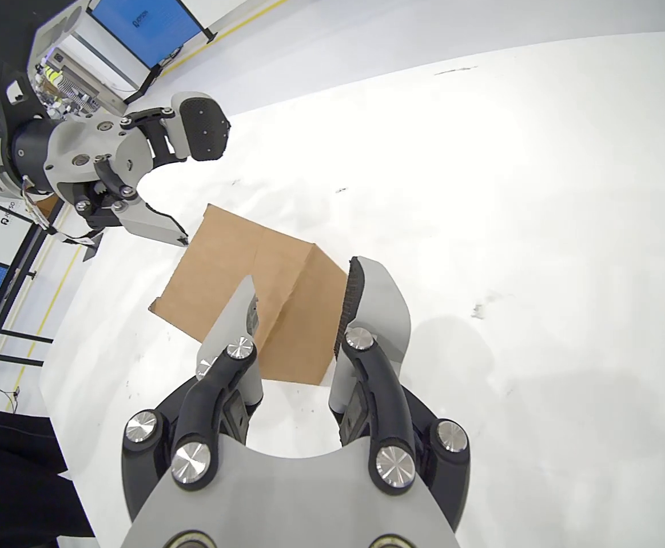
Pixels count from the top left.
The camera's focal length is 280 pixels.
Query: How far is the carton at x=275, y=291 from where the picture was taken?
Result: 143 mm
Query: How far is the spot at x=61, y=154 from where the picture was taken?
Result: 168 mm
Query: How far is the spot at x=273, y=55 from where the picture was taken?
Result: 1865 mm
Query: How far is the spot at x=450, y=223 from where the picture was taken?
Result: 204 mm
Query: How far is the spot at x=39, y=299 from where the picture was taken?
Result: 2362 mm
Query: How far is the spot at x=156, y=419 from where the picture was taken?
Result: 66 mm
Query: I want to know how far the spot at x=558, y=64 is from the camera.
Result: 207 mm
Query: From where this photo was taken, how far away is the spot at x=293, y=412?
Result: 205 mm
